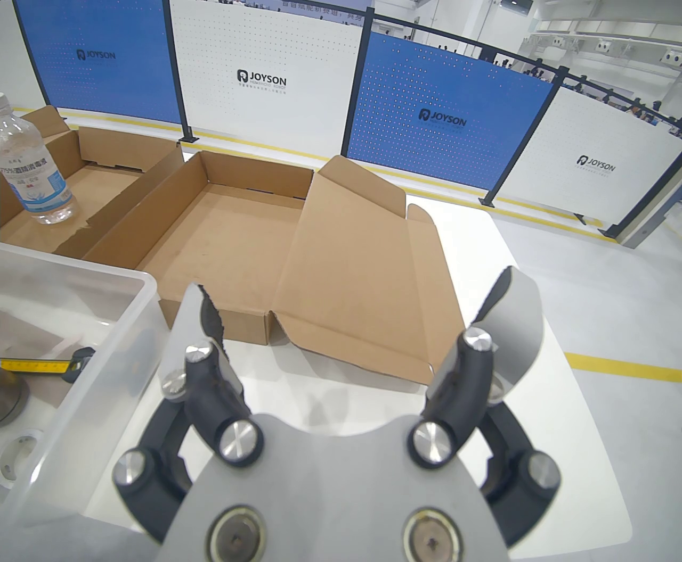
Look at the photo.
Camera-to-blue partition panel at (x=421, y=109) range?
From where the picture was taken, the blue partition panel at (x=421, y=109) is about 80.0 in away.
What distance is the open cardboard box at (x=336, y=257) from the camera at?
The open cardboard box at (x=336, y=257) sits 13.7 in from the camera.
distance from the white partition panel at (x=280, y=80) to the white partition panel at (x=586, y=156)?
The real-world distance between the white partition panel at (x=280, y=80) and the white partition panel at (x=586, y=156) is approximately 105.3 in.
